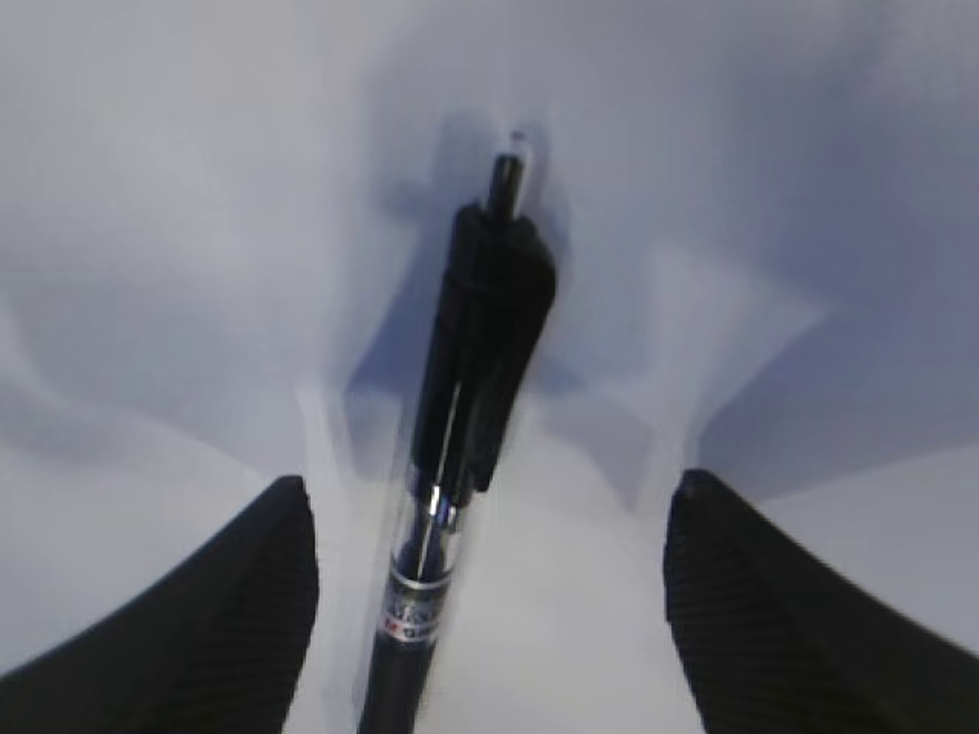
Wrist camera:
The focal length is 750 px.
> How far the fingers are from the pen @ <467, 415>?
About 1.5 centimetres.
